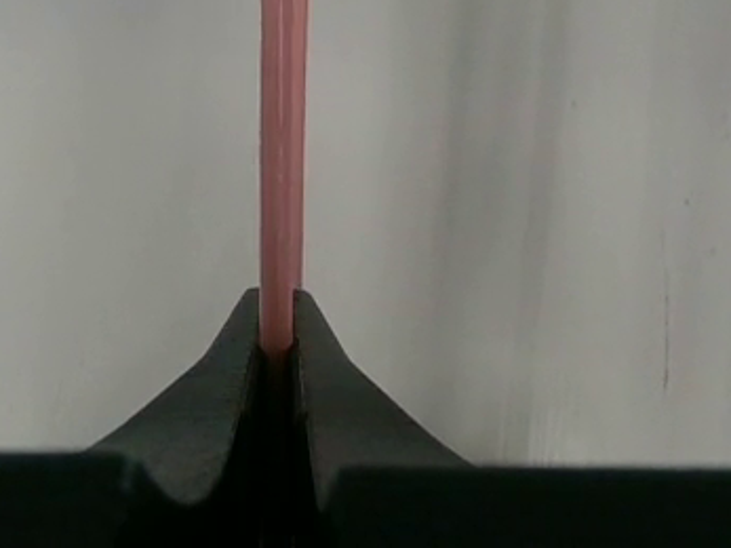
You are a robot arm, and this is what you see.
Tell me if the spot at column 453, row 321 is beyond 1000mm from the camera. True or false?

False

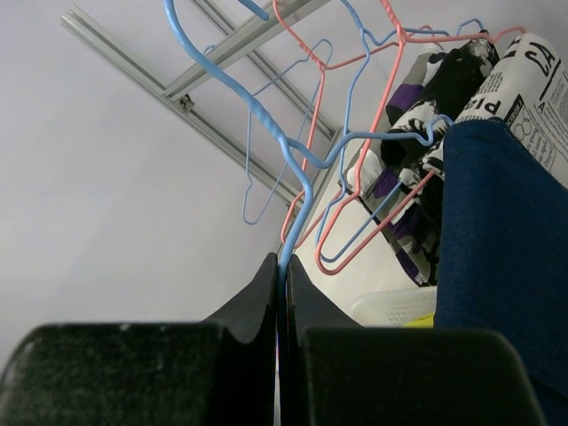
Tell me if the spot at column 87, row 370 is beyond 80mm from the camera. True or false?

False

